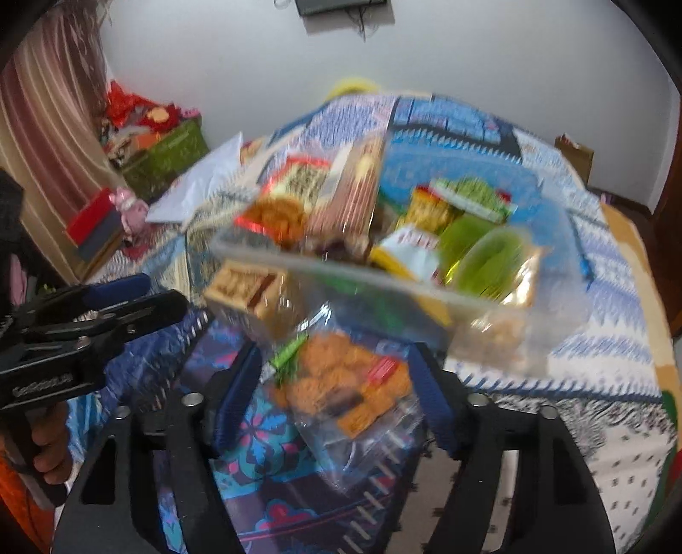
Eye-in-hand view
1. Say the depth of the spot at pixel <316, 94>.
Roughly 109 cm.
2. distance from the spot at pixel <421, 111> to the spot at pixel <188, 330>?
Roughly 49 cm.
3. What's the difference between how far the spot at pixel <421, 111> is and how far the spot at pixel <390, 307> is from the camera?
Roughly 23 cm.
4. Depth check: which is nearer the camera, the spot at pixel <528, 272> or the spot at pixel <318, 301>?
The spot at pixel <528, 272>.
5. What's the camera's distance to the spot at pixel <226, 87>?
Roughly 110 cm.
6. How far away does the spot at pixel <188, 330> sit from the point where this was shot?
Roughly 23 cm.
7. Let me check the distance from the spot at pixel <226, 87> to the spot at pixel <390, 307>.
Roughly 160 cm.
